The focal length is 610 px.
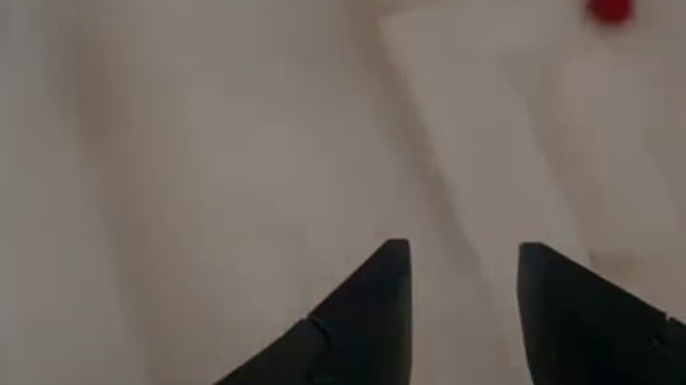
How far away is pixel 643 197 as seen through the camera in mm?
263

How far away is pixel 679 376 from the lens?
0.058 meters

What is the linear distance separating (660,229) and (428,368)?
0.120 metres

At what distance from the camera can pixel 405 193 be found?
0.268m

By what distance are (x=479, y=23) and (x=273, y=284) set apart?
0.497ft

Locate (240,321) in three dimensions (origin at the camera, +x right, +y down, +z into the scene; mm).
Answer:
(-41, 53, 262)

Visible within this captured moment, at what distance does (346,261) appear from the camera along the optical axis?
264mm

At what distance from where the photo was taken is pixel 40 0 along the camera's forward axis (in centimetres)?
29.2

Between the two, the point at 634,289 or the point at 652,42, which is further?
the point at 652,42

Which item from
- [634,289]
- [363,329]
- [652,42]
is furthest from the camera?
[652,42]

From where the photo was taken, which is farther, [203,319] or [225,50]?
[225,50]

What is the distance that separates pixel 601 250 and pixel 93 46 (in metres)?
0.246

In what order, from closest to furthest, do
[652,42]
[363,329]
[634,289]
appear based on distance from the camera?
[363,329], [634,289], [652,42]

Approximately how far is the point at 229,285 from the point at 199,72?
0.097 m

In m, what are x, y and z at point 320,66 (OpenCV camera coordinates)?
(-0.010, -0.058, 0.281)

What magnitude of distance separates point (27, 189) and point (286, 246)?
0.114m

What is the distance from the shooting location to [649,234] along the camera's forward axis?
26.0cm

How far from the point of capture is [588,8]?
0.919 feet

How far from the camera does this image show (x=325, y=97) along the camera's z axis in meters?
0.278

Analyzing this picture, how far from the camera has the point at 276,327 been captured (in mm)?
261

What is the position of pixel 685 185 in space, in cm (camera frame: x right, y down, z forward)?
(15.6, -0.3, 26.3)

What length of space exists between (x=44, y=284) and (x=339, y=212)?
12.5 cm
